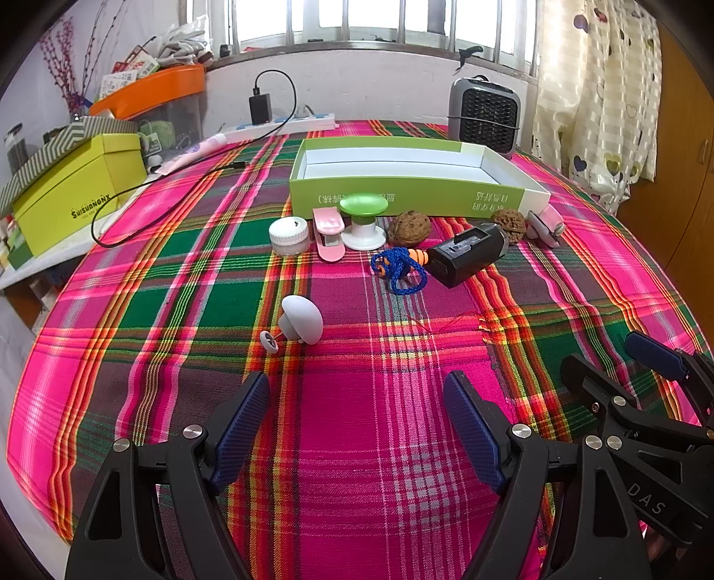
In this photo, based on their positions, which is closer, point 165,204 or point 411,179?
point 411,179

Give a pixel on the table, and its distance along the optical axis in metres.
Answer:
(357,446), 0.100 metres

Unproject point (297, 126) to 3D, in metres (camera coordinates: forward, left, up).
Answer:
(0.445, 0.115, 0.345)

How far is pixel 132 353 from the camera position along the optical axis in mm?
126

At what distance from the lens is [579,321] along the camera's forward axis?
0.459 ft

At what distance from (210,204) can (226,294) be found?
0.501 ft

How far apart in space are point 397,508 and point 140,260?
0.26 m

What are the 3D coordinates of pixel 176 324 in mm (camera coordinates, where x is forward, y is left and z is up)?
(143, 111, -13)

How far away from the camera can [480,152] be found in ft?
0.99

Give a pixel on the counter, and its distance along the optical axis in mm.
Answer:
(357, 402), 114 mm

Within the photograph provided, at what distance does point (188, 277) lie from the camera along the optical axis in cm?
17.1

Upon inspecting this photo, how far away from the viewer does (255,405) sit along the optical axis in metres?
0.10

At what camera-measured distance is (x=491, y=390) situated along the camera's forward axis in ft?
0.38

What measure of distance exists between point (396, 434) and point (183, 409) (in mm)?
100

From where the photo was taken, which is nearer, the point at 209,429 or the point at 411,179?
the point at 209,429

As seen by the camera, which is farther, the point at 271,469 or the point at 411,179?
the point at 411,179

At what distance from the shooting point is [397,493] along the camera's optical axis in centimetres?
8.7

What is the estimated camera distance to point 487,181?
11.23 inches

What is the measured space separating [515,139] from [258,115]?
480 mm
